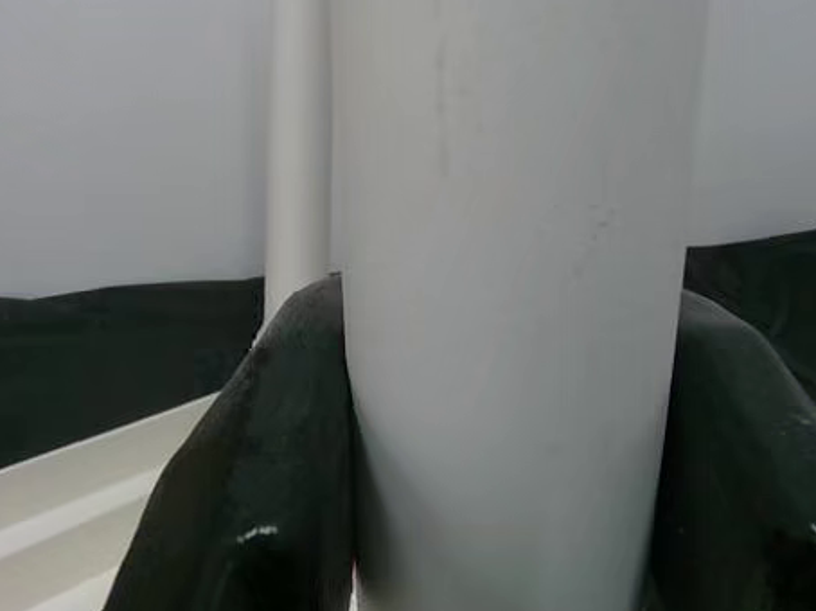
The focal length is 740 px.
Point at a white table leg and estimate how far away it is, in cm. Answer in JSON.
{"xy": [513, 193], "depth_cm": 5.8}
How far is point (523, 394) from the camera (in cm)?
6.1
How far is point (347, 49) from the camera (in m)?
0.06
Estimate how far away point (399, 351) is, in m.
0.06
